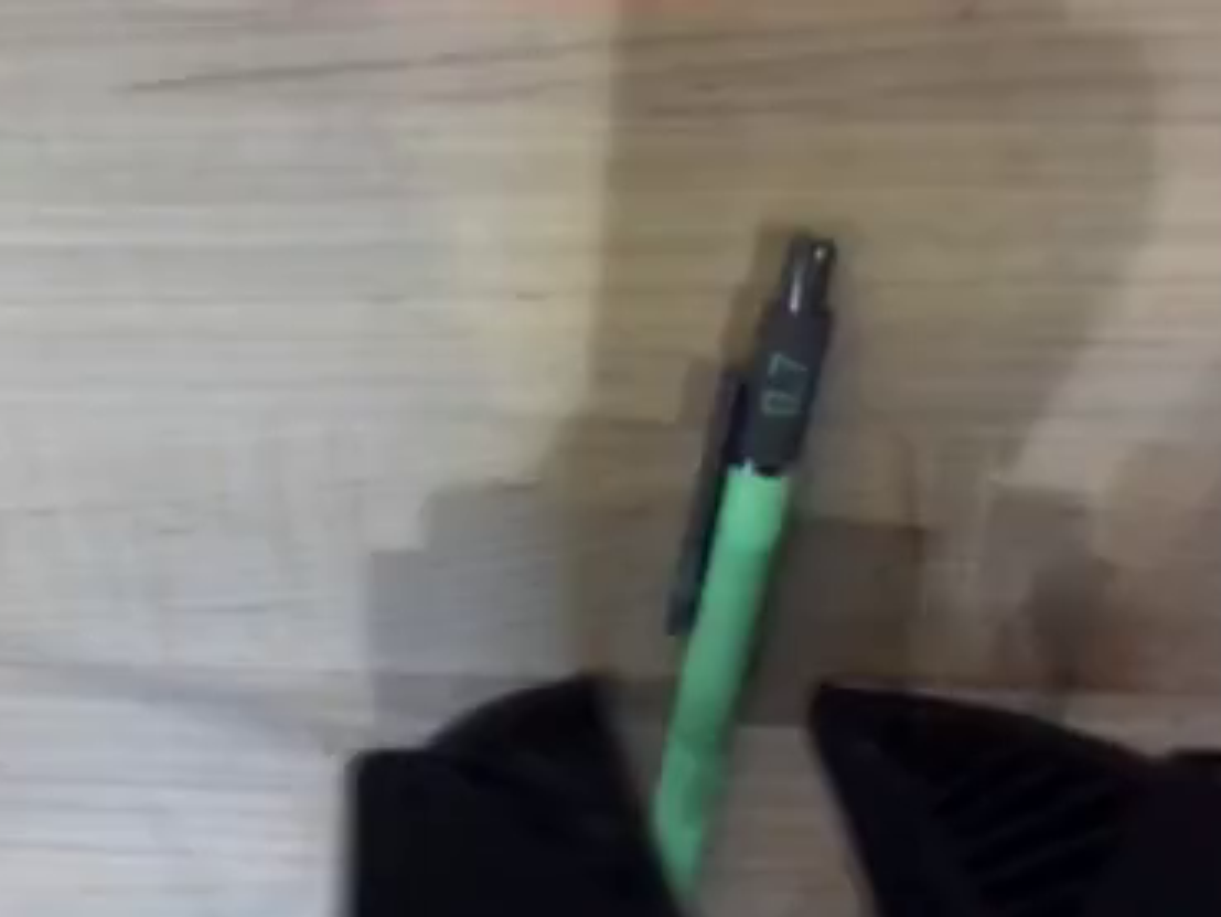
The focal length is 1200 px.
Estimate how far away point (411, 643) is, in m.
0.20
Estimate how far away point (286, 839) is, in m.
0.23
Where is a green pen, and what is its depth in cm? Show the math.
Position in the image: (769, 395)
Endpoints: (683, 554), (770, 574)
Size in pixels = √((770 - 683)² + (574 - 554)²) = 89 px
Real size ≈ 1.4 cm
Distance = focal length × real size / size in pixels = 1200 × 1.4 / 89 = 18.9 cm
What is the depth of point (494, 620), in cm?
20.2
